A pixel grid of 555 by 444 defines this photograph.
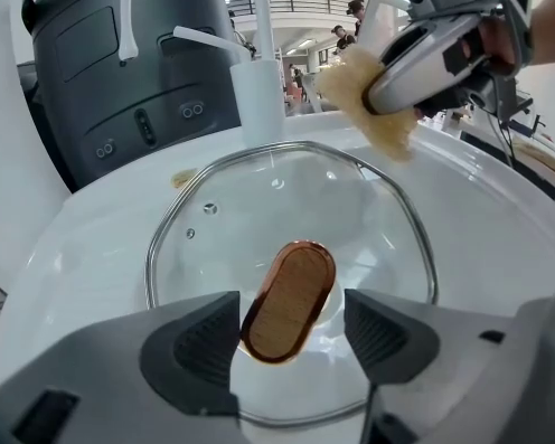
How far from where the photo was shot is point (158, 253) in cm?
17.4

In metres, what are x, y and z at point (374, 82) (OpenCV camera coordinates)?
(0.065, -0.095, 0.080)

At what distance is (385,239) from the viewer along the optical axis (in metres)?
0.243

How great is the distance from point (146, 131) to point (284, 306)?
1.528ft

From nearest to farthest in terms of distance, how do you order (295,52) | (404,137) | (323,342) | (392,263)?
(404,137) < (323,342) < (392,263) < (295,52)

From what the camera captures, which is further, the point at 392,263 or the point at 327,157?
the point at 392,263

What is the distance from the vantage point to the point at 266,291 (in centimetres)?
9.4

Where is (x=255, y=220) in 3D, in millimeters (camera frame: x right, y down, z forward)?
(-31, -1, 234)

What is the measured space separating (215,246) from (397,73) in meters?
0.281

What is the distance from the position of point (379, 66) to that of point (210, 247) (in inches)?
11.21

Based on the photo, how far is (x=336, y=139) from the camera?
0.231 m

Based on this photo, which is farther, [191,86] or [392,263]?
[191,86]

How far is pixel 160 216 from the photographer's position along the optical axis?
0.651 feet

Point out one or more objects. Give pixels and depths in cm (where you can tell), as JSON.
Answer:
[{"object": "tan sponge", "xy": [356, 100], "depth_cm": 8.9}, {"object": "large black appliance", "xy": [87, 104]}, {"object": "white faucet", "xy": [259, 98], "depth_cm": 15.0}, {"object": "glass pot lid", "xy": [265, 211]}]

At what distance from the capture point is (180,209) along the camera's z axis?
187 millimetres

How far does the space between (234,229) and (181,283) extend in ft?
0.398

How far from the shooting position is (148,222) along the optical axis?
0.657 feet

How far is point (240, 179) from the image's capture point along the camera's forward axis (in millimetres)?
201
